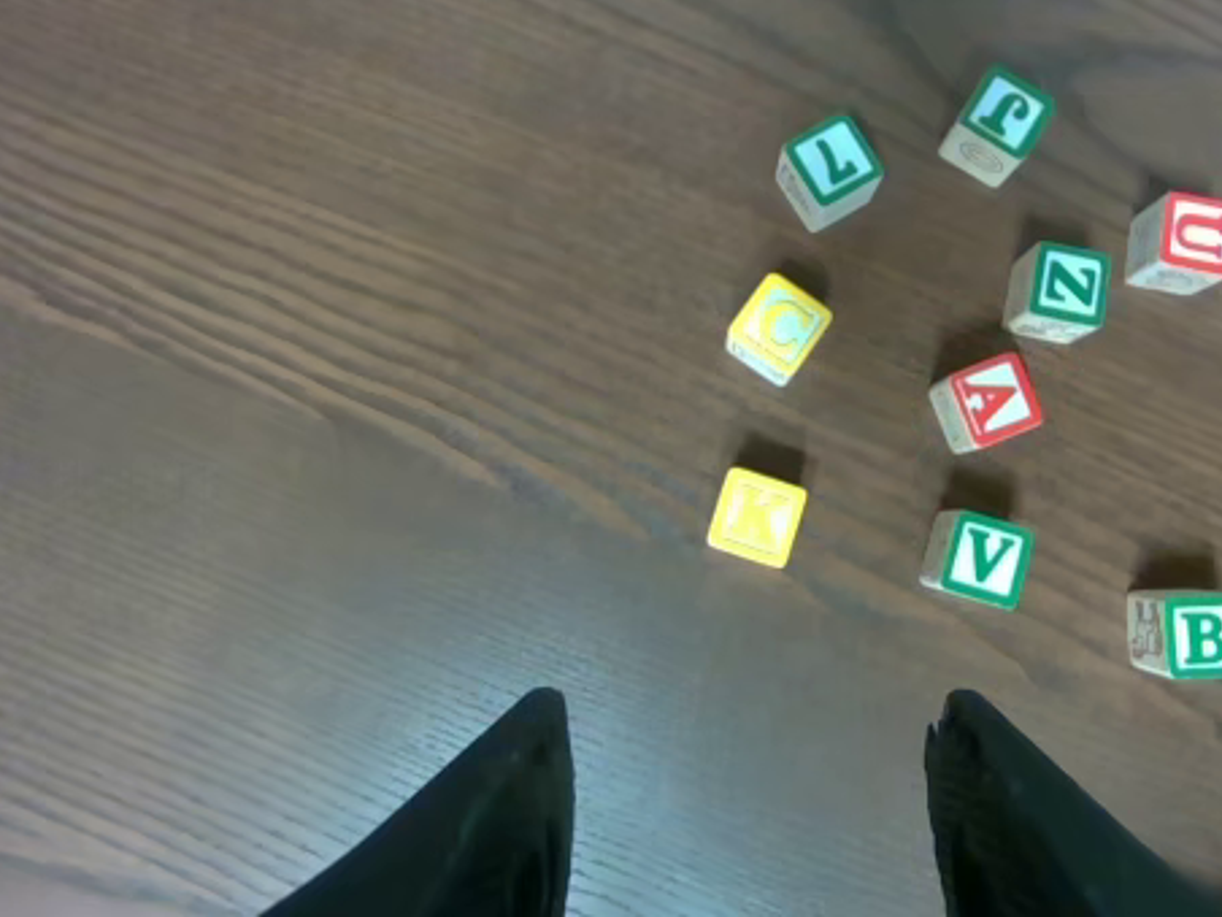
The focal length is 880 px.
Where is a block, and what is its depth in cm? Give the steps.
Position in the image: (988, 144)
Edges: (966, 108), (1030, 149)
Size in pixels = √((1030 - 966)² + (149 - 108)²) = 76 px
Physical size ≈ 3.0 cm
Depth = focal length × physical size / size in pixels = 880 × 3.0 / 76 = 34.7 cm
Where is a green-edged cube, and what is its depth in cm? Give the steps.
Position in the image: (982, 547)
Edges: (967, 595), (989, 517)
Size in pixels = √((989 - 967)² + (595 - 517)²) = 81 px
Physical size ≈ 3.0 cm
Depth = focal length × physical size / size in pixels = 880 × 3.0 / 81 = 32.6 cm
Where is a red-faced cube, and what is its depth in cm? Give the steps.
Position in the image: (982, 401)
Edges: (938, 423), (1031, 385)
Size in pixels = √((1031 - 938)² + (423 - 385)²) = 100 px
Physical size ≈ 3.8 cm
Depth = focal length × physical size / size in pixels = 880 × 3.8 / 100 = 33.4 cm
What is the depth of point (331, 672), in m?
0.336
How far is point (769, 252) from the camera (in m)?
0.364
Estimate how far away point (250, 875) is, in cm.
32.6
